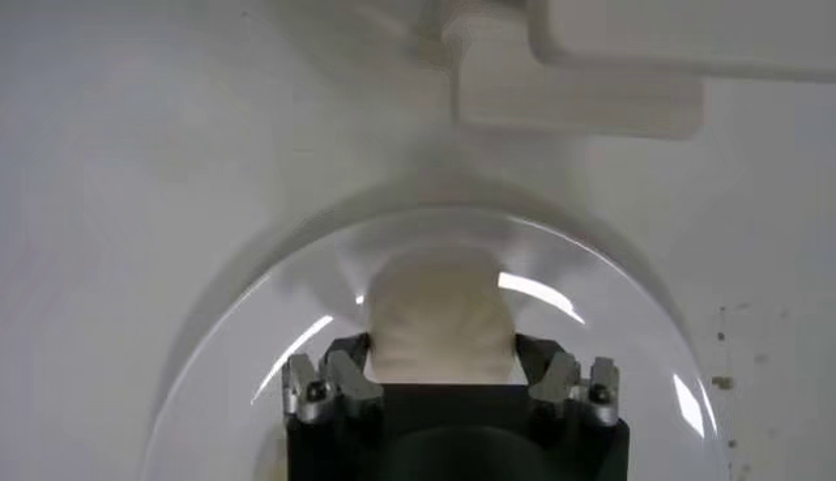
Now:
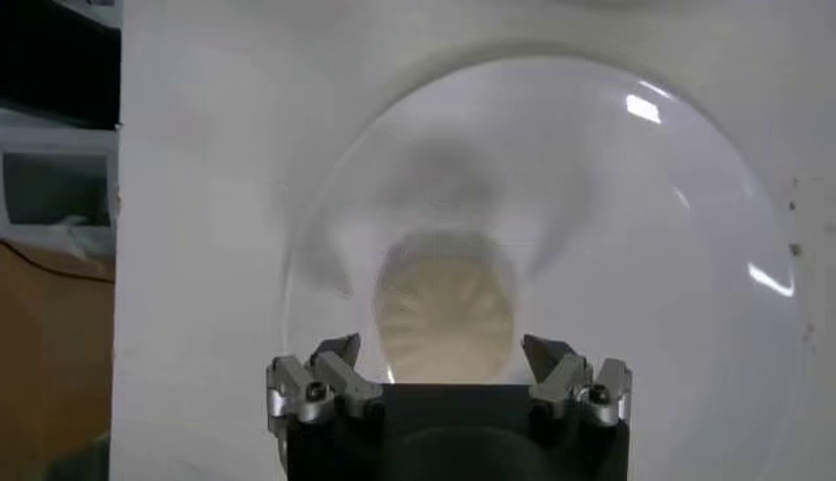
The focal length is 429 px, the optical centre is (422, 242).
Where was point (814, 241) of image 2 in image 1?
[745, 372]
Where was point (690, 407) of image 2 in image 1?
out of view
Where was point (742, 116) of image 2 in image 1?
[663, 246]
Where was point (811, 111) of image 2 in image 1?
[735, 235]
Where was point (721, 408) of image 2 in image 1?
out of view
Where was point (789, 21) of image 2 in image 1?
[706, 142]
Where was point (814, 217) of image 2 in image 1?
[744, 347]
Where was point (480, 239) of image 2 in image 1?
hidden
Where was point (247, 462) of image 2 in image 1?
out of view
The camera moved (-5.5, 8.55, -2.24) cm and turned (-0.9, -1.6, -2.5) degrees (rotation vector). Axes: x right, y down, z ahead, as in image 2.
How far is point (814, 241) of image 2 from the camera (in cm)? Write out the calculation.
Same point in image 1: (745, 372)
Lens distortion: small
Without the rotation = (745, 372) rotated by (0.9, 1.6, 2.5) degrees = (757, 382)
Disparity in y = 382 - 241 = 141 px
Pixels from centre = 382 - 242 = 140 px
Depth = (focal length * move down - pixels from centre * move ahead) / disparity = (429 * 8.55 - 140 * (-2.24)) / 141 = (3667.95 - (-313.6)) / 141 = 3981.55 / 141 = 28.2 cm
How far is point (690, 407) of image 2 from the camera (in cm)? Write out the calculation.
Same point in image 1: out of view, so can't triangulate
Depth by eye ≈ 26.9 cm
